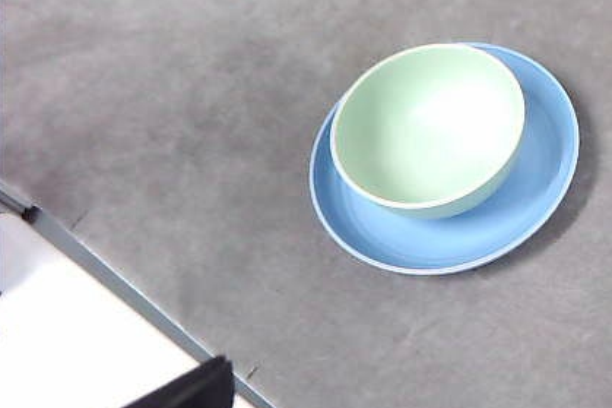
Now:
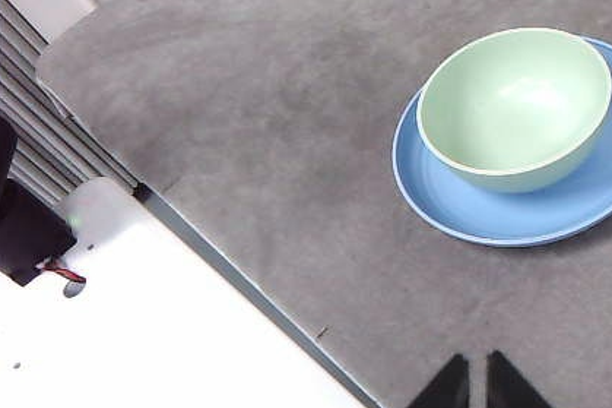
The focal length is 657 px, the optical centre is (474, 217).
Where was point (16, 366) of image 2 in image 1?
out of view
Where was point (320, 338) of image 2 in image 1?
[251, 378]
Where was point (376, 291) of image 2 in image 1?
[304, 326]
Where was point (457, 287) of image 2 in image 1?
[386, 316]
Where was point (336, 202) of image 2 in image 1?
[256, 231]
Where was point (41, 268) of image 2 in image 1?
out of view
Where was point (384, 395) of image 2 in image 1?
out of view
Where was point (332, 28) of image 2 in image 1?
[236, 35]
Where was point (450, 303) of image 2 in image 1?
[380, 333]
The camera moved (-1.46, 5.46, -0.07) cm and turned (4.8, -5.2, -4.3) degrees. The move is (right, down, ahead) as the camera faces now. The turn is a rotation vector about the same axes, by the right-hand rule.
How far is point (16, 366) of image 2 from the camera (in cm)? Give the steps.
Same point in image 1: out of view, so can't triangulate
Depth ~ 48.9 cm
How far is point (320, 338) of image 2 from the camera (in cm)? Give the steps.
Same point in image 1: (251, 378)
Lens distortion: small
Corrected for the turn = (251, 378) rotated by (-4.8, 5.2, 4.3) degrees = (298, 417)
Disparity in y = 417 - 338 = 79 px
Pixels from centre = 417 - 217 = 200 px
Depth = (focal length * move down - pixels from centre * move ahead) / disparity = (657 * 5.46 - 200 * (-0.07)) / 79 = (3587.22 - (-14)) / 79 = 3601.22 / 79 = 45.6 cm
